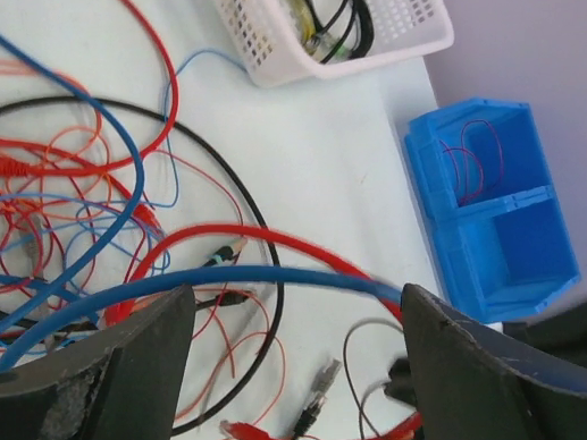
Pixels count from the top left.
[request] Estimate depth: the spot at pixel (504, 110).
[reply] 68.8 cm
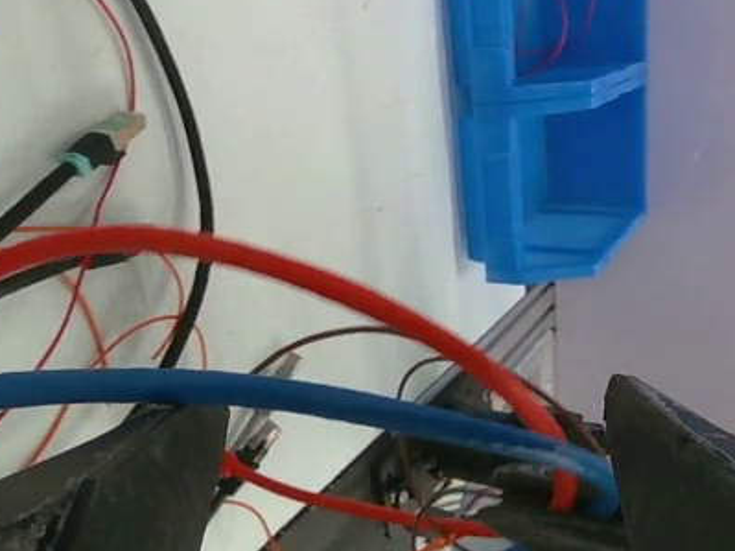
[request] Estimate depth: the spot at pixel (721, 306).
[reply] 75.4 cm
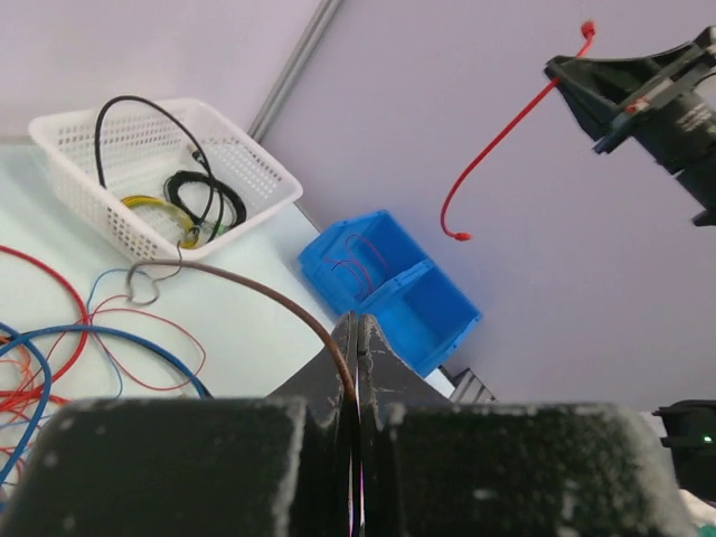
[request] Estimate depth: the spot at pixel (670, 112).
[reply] 37.1 cm
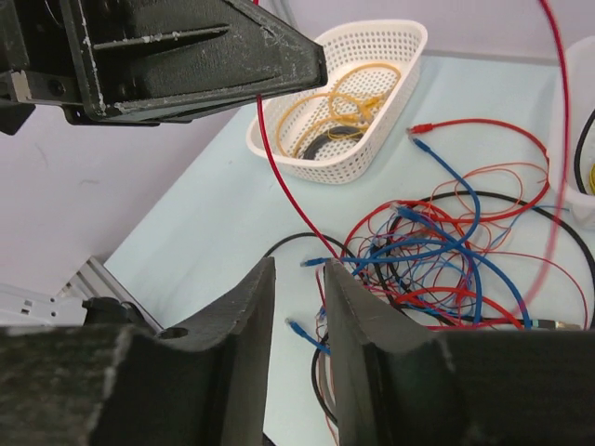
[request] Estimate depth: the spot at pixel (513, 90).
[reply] 58.6 cm
